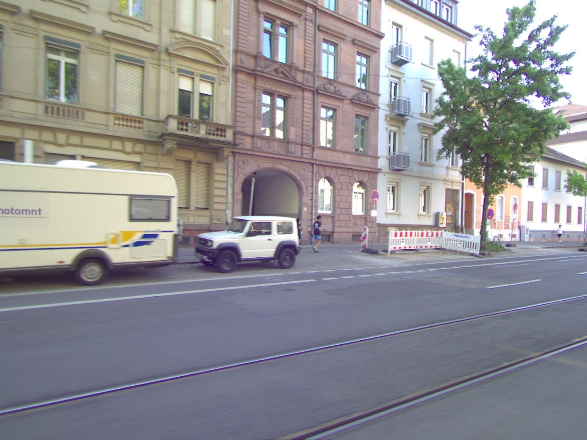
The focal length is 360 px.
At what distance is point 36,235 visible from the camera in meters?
8.14

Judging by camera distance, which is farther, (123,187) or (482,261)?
(482,261)

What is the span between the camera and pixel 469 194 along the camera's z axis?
2902 cm

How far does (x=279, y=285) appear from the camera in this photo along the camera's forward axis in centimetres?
887

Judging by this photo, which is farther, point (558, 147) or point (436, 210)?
point (558, 147)

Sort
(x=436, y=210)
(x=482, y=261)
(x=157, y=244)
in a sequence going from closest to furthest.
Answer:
(x=157, y=244) < (x=482, y=261) < (x=436, y=210)

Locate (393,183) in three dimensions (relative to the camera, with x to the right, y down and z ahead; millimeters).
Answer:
(6669, -2328, 24205)

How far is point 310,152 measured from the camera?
20.0 m

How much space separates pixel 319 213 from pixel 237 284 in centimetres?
1213

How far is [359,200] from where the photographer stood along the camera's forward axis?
22942 mm

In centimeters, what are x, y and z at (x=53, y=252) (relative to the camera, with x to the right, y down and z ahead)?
(-556, 72, 834)

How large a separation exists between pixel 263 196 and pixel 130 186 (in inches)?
570

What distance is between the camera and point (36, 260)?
8.16 metres

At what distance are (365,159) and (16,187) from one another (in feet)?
59.6

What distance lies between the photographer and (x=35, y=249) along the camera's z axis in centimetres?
817

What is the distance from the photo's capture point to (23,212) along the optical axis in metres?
8.03

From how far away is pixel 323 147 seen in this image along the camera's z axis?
2062 centimetres

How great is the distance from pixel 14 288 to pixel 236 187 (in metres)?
10.4

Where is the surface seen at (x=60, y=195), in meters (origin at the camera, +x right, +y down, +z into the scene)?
(-5.38, -0.54, 8.35)

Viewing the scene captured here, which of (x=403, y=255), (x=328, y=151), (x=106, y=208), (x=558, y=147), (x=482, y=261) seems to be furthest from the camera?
(x=558, y=147)

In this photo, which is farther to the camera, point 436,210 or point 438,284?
point 436,210

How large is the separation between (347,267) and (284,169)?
25.9 feet

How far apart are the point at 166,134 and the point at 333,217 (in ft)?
34.0
